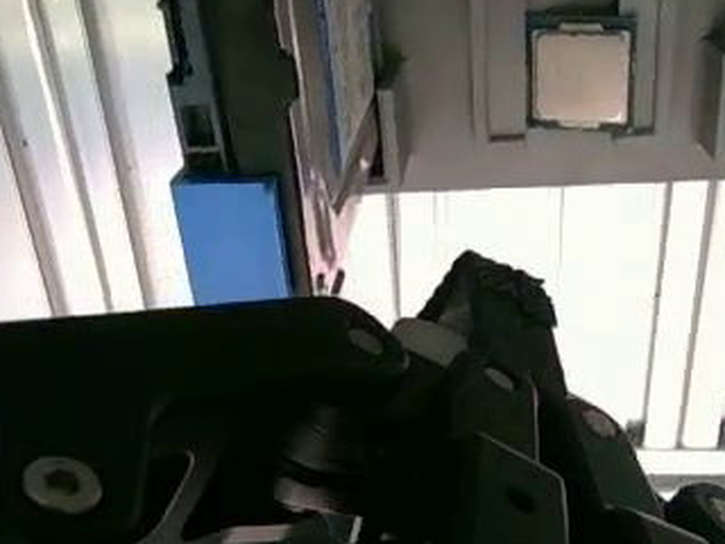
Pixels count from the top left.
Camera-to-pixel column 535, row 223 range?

About 341 mm.

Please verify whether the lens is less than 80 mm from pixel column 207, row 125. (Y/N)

N

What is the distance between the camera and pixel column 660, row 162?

315 mm from the camera.

